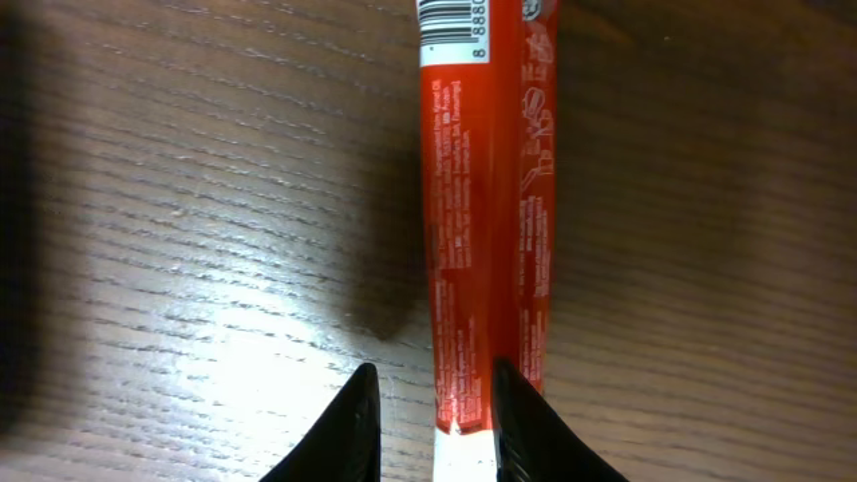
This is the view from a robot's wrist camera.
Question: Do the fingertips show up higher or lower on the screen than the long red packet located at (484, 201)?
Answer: lower

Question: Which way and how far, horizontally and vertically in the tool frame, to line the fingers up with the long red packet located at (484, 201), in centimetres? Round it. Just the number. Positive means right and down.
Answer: [1, -4]

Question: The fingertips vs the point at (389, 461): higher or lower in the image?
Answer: higher

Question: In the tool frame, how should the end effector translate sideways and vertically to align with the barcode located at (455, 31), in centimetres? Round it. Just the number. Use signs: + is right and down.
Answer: [1, -7]

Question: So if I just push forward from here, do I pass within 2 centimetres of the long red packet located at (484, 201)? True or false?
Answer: false

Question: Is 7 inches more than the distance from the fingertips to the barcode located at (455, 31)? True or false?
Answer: true

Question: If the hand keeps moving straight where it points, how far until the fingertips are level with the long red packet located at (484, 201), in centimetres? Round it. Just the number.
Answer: 1

